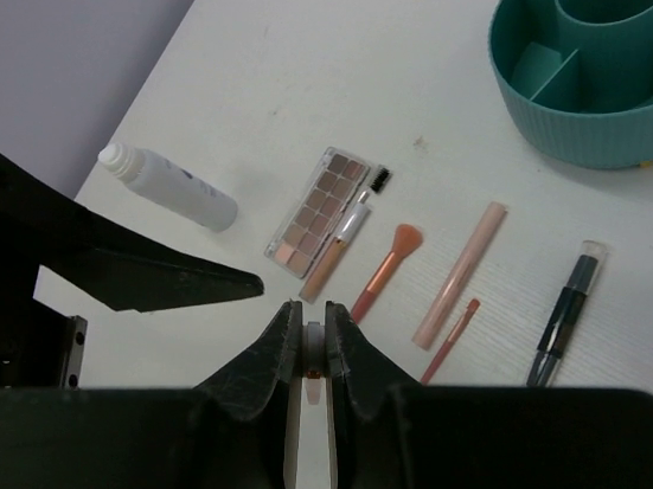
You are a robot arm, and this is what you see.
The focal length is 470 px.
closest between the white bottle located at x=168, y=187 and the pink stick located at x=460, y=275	The pink stick
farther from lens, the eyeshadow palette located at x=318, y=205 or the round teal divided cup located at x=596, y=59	The eyeshadow palette
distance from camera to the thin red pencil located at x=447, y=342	36.7cm
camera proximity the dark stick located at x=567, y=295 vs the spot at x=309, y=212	The dark stick located at x=567, y=295
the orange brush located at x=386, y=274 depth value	40.8cm
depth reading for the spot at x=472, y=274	37.7cm
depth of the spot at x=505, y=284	36.1cm
